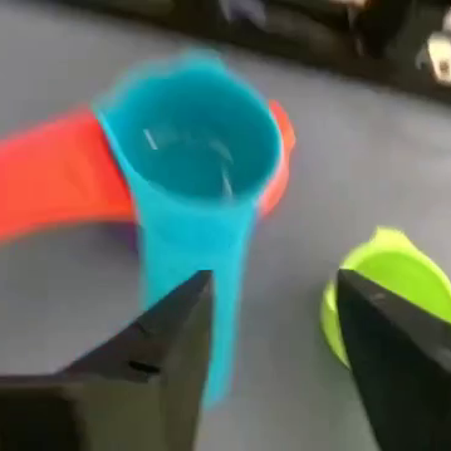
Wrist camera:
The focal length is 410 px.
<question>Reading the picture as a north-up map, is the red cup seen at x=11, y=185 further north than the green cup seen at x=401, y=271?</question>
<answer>Yes.</answer>
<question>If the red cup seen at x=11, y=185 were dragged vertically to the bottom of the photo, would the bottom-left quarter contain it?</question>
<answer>Yes.</answer>
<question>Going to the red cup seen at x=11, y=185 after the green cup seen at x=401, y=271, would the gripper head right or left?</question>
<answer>Left.</answer>
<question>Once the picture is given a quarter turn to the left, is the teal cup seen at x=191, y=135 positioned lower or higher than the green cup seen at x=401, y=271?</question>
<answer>Lower.</answer>
